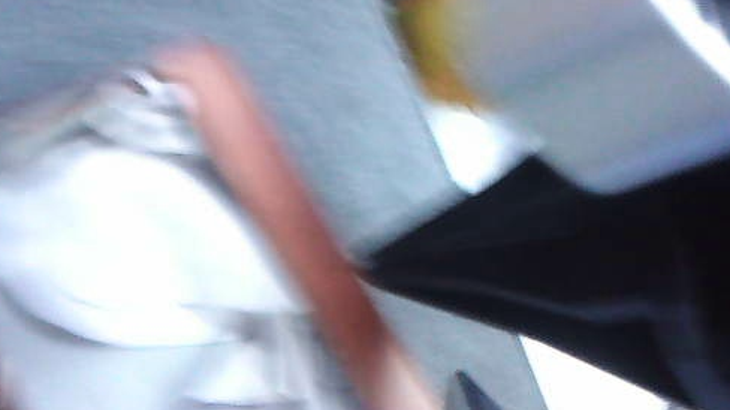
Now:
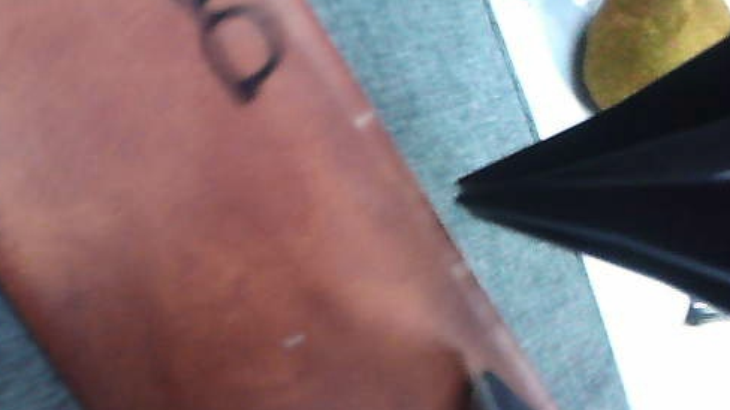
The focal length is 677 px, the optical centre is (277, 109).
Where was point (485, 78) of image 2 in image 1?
[435, 196]
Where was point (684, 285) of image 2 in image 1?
[566, 345]
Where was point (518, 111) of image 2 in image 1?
hidden
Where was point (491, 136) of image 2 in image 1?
hidden
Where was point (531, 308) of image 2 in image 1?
hidden
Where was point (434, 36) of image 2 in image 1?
[387, 160]
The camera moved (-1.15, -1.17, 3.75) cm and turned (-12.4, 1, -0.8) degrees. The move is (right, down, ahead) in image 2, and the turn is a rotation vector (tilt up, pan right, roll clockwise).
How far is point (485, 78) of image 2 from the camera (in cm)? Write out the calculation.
In image 1: (435, 196)
Lens distortion: small
With the camera's turn undone = (435, 196) rotated by (12.4, -1, 0.8) degrees = (422, 51)
Disparity in x = 422 - 485 = -63 px
Pixels from centre = 422 - 277 = 145 px
Depth = (focal length * move right - pixels from centre * move ahead) / disparity = (677 * (-1.15) - 145 * 3.75) / (-63) = (-778.55 - 543.75) / (-63) = -1322.3 / (-63) = 21.0 cm
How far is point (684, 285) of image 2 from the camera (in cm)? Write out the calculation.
In image 1: (566, 345)
Lens distortion: small
With the camera's turn undone = (566, 345) rotated by (12.4, -1, 0.8) degrees = (536, 193)
Disparity in x = 536 - 684 = -148 px
Pixels from centre = 536 - 277 = 259 px
Depth = (focal length * move right - pixels from centre * move ahead) / disparity = (677 * (-1.15) - 259 * 3.75) / (-148) = (-778.55 - 971.25) / (-148) = -1749.8 / (-148) = 11.8 cm
